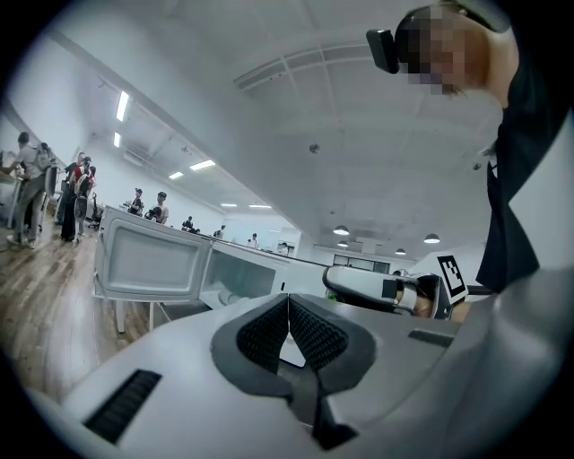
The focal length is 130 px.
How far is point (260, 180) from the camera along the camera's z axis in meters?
2.71

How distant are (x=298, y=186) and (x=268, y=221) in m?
2.61

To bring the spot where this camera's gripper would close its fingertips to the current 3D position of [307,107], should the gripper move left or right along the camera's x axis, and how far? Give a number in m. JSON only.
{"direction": "right", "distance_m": 0.366}

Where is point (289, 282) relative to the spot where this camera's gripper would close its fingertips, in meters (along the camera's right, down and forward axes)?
(-0.002, 0.067, 0.185)

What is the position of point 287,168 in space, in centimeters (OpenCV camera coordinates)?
(1.8, -160.9, 335.4)

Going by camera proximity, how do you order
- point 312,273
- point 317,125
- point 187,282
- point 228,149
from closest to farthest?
point 312,273
point 187,282
point 228,149
point 317,125

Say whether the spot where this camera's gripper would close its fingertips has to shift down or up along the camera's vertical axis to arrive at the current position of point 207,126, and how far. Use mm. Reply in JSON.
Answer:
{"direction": "up", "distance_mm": 1507}

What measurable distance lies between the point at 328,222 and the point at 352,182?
2.94m

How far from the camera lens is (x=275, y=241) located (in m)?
5.82

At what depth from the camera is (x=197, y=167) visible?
3.37 m

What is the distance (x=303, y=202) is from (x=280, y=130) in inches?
95.97

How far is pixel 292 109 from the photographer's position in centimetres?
208.7

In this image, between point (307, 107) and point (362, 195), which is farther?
point (362, 195)

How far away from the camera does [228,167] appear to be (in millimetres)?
2071

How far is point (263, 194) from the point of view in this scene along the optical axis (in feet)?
9.50

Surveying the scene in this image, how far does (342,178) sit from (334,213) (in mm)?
2190

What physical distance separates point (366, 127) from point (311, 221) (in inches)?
159.60

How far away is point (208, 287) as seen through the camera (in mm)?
488

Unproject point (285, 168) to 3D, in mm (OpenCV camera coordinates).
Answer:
(-28, -1554, 3292)

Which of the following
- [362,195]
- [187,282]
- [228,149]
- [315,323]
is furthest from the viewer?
[362,195]

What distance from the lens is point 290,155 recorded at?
330.8cm

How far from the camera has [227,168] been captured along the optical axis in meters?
2.09

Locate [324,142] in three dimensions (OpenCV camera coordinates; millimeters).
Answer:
(836, -1963, 2671)

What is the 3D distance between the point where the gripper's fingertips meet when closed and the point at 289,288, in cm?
19.7

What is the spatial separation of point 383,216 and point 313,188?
3.09m

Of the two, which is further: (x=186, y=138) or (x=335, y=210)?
(x=335, y=210)
